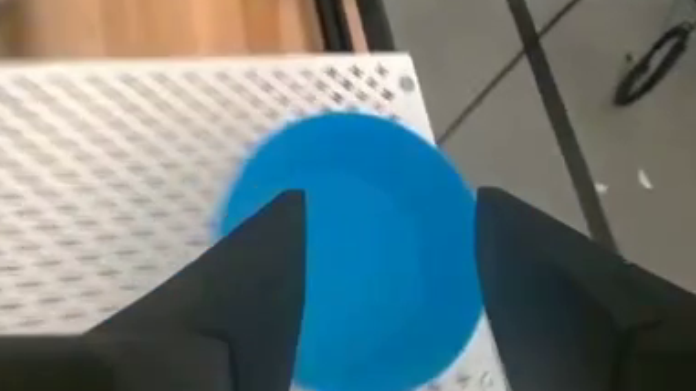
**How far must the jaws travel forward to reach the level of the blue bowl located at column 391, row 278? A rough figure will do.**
about 14 centimetres

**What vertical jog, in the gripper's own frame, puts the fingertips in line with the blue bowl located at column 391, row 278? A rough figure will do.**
down 12 centimetres

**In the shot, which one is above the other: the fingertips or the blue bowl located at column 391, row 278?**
the fingertips

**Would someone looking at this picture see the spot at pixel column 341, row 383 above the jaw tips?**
no

